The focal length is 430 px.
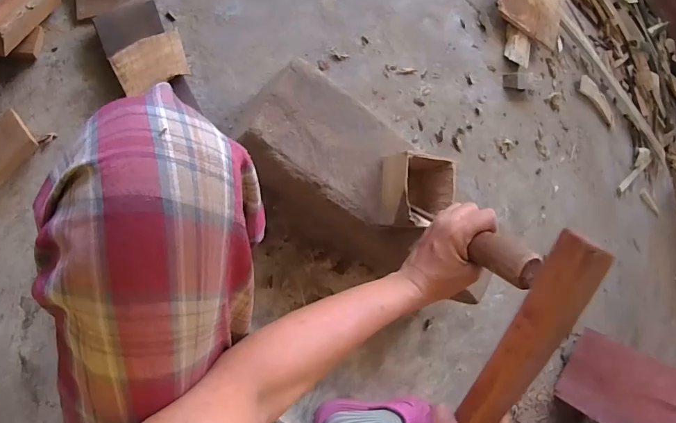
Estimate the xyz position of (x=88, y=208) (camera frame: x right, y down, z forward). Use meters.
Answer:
(-0.111, -0.003, 0.167)

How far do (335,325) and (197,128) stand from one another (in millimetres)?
211

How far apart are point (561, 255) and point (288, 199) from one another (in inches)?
16.81

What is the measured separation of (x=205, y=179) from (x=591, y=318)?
4.113ft

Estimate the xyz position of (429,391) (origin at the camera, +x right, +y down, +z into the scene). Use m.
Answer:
(0.183, 0.364, 0.795)

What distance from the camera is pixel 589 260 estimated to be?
29.1 cm

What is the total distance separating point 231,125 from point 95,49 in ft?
0.845

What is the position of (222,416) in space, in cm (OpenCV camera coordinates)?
(-7.3, 12.4, 23.3)

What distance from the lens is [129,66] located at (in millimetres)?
537

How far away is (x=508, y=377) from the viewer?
0.324 meters

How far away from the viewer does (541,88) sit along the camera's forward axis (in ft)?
3.248

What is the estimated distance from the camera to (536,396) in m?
0.962

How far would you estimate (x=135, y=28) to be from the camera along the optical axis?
21.52 inches

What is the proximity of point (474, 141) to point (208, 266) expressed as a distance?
777 millimetres

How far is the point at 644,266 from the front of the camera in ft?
4.235

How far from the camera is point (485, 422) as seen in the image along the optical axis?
1.114 ft

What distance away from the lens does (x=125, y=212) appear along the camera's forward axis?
167 millimetres
